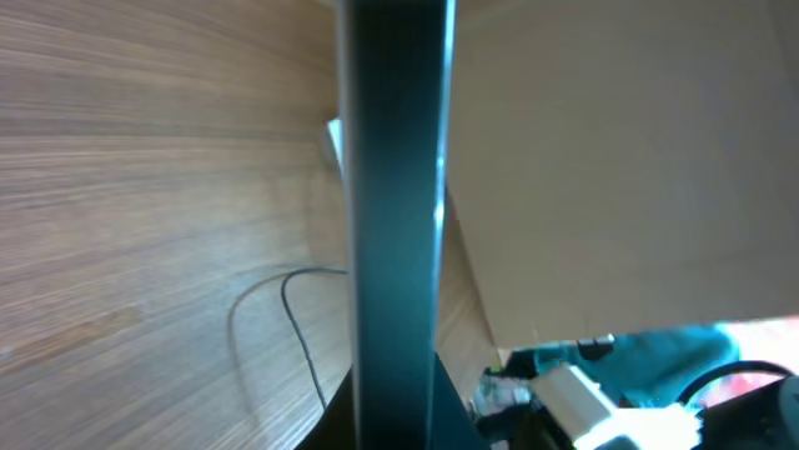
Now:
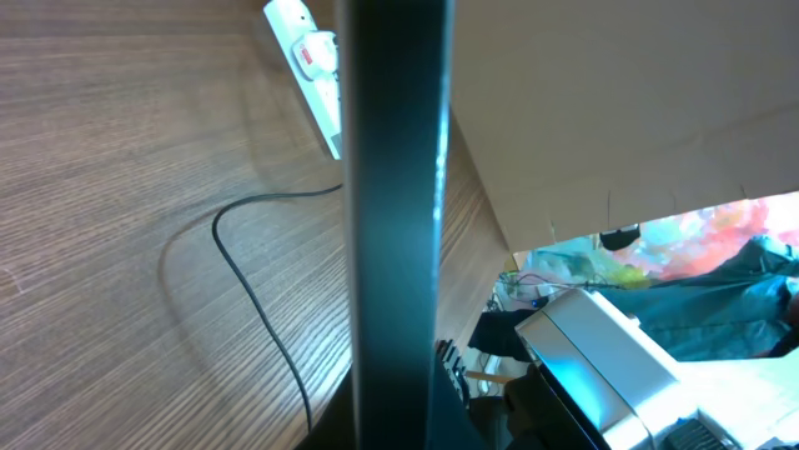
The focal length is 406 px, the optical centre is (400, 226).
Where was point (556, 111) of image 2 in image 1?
[545, 229]
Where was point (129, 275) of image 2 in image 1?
[213, 320]
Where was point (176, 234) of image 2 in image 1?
[248, 292]
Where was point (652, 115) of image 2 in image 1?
[624, 242]
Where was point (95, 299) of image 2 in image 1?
[189, 336]
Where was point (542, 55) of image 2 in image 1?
[536, 182]
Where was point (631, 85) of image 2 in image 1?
[607, 216]
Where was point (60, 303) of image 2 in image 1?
[167, 334]
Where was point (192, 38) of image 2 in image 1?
[279, 142]
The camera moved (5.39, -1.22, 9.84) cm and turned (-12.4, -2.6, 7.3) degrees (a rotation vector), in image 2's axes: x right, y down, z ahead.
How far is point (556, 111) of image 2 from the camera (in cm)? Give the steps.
Same point in image 1: (545, 229)
Lens distortion: small
Corrected for the turn = (545, 229) rotated by (12.4, 2.6, -7.3) degrees = (564, 119)
Shift in x = 564 − 556 = 8 px, too small to triangulate
Depth by eye ≈ 75.3 cm
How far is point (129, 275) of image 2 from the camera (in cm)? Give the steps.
Same point in image 1: (213, 320)
Lens distortion: small
Corrected for the turn = (213, 320) rotated by (12.4, 2.6, -7.3) degrees = (248, 250)
Shift in x = 248 − 129 = 119 px
Pixels from centre = 248 − 400 = -152 px
Depth = (focal length × move right − pixels from centre × move ahead) ÷ shift = (406 × 5.39 − (-152) × 9.84) ÷ 119 = (2188.34 − (-1495.68)) ÷ 119 = 3684.02 ÷ 119 = 31.0 cm
